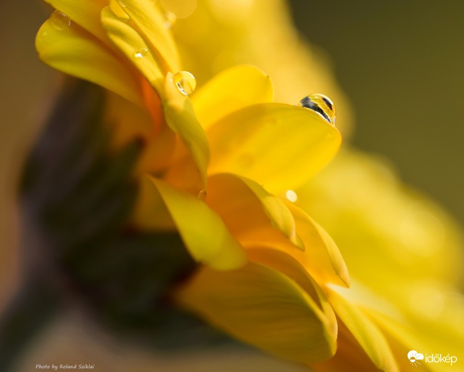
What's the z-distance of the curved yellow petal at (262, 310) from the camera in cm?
8.8 cm
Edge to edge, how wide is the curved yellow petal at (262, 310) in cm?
0.7 cm
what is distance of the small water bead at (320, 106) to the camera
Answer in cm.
9.6 cm
